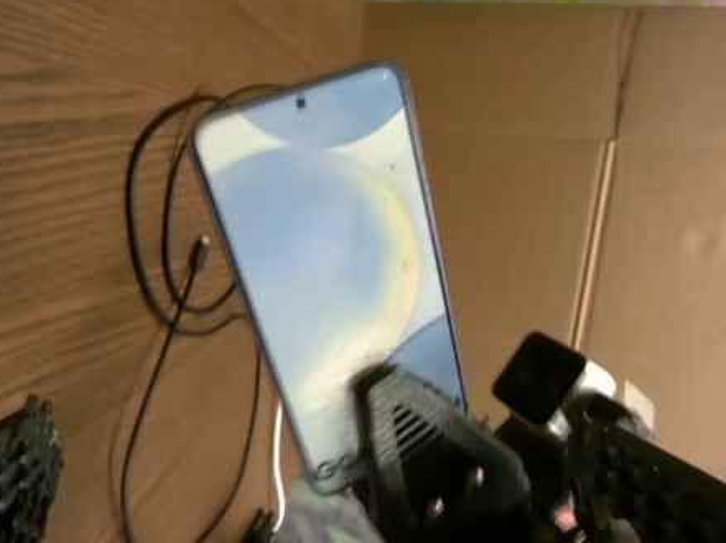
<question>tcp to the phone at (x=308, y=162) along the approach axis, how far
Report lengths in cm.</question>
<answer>9.9</answer>
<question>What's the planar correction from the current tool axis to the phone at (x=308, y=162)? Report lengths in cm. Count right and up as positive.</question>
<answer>-0.3, 2.0</answer>
